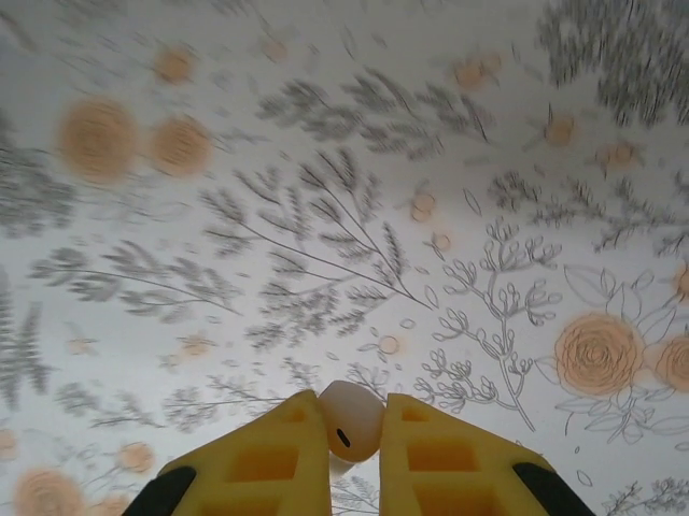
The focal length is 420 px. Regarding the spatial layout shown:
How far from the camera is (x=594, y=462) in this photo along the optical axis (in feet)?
0.653

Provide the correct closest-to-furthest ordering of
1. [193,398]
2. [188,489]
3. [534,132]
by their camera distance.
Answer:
[188,489] → [534,132] → [193,398]

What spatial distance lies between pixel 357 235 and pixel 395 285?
29 millimetres

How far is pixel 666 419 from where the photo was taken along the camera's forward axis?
195mm

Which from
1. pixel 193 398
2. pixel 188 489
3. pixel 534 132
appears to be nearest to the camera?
pixel 188 489

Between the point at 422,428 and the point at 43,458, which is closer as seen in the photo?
the point at 422,428

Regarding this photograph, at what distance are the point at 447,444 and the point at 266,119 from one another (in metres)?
0.168

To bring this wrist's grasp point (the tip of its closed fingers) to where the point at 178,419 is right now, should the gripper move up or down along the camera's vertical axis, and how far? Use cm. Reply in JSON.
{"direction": "down", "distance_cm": 4.8}

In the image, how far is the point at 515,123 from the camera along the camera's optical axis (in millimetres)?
188

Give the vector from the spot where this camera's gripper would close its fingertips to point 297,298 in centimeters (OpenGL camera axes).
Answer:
(-2.5, 1.6, -11.0)

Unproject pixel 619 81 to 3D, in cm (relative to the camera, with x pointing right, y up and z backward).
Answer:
(12.0, 7.8, -18.3)

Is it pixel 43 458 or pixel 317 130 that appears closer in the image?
pixel 317 130

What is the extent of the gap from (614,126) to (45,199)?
10.75 inches

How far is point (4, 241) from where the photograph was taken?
21.2 centimetres

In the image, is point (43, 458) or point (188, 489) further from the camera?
point (43, 458)

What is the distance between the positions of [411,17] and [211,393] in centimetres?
20.3

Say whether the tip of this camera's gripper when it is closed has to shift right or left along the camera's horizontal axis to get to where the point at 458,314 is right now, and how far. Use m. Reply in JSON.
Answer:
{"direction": "right", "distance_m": 0.051}

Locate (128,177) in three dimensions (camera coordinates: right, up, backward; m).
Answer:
(-0.107, 0.039, -0.204)

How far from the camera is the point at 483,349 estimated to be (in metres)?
0.199

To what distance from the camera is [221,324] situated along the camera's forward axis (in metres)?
0.207

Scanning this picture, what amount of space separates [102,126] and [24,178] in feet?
0.163

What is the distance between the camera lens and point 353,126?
0.194 meters

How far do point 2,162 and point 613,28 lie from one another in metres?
0.295

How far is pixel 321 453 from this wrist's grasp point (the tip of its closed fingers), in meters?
0.027

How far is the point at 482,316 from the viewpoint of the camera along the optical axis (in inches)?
7.76

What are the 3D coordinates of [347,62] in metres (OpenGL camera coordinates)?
(0.000, 0.089, -0.192)

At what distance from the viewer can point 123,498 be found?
220mm
